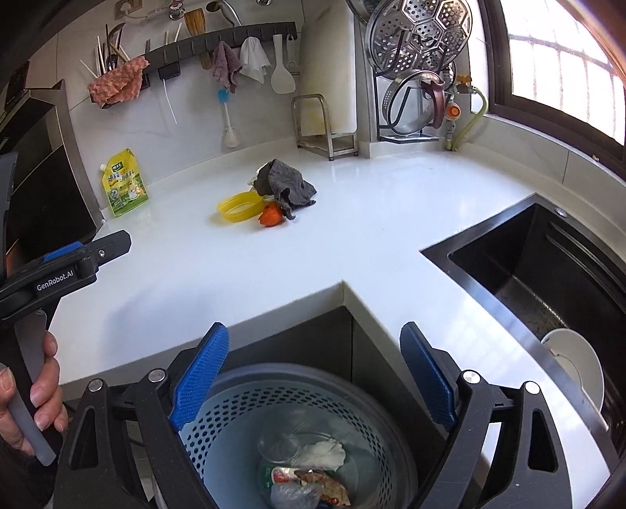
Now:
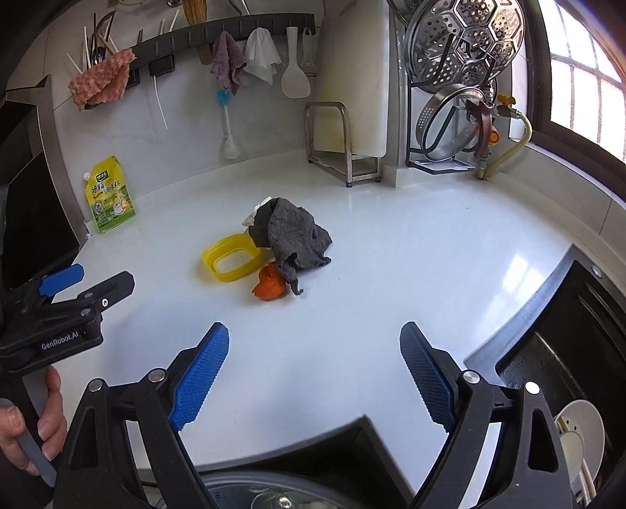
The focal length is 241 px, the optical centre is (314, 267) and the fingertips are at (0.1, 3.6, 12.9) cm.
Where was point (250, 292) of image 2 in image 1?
[255, 221]
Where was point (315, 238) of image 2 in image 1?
[303, 188]
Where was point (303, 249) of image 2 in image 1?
[294, 194]
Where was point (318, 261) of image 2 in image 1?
[306, 202]
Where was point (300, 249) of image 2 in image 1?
[292, 193]
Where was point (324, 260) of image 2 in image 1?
[310, 201]
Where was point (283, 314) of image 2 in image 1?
[281, 233]
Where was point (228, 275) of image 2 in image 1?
[238, 216]
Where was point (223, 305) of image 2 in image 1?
[234, 234]
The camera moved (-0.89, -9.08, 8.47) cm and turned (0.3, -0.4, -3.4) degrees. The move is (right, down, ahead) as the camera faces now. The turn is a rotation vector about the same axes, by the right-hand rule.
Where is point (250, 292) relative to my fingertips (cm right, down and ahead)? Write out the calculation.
Match in image 1: (255, 221)
Lens distortion: small
Corrected for the turn = (255, 221) rotated by (-0.3, 0.4, 3.4) degrees = (260, 219)
Shift in y = 219 - 292 = -73 px
Pixels from centre = 219 - 267 = -48 px
Depth = (focal length * move down - pixels from centre * move ahead) / shift = (241 * (-9.08) - (-48) * 8.47) / (-73) = (-2188.28 - (-406.56)) / (-73) = -1781.72 / (-73) = 24.4 cm
Right of the camera: about -6.7 cm
Down from the camera: about 2.6 cm
From the fingertips = (right, down, depth) - fingertips = (-6.7, 2.6, 24.4) - (0.1, 3.6, 12.9) = (-6.8, -1.0, 11.5) cm
If I closed now, would that point be between the fingertips? no
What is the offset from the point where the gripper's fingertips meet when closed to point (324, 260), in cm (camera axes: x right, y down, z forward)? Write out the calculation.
Match in image 1: (310, 201)
Lens distortion: small
Corrected for the turn = (310, 201) rotated by (-0.3, 0.4, 3.4) degrees = (316, 202)
Shift in y = 202 - 260 = -58 px
Pixels from centre = 202 - 267 = -65 px
Depth = (focal length * move down - pixels from centre * move ahead) / shift = (241 * (-9.08) - (-65) * 8.47) / (-58) = (-2188.28 - (-550.55)) / (-58) = -1637.73 / (-58) = 28.2 cm
Right of the camera = (x - centre x) * depth / focal length = (324 - 314) * 28.2 / 241 = 1.2 cm
Down from the camera = (y - centre y) * depth / focal length = (260 - 267) * 28.2 / 241 = -0.8 cm
From the fingertips = (right, down, depth) - fingertips = (1.2, -0.8, 28.2) - (0.1, 3.6, 12.9) = (1.1, -4.4, 15.3) cm
If I closed now, would that point be between the fingertips? no
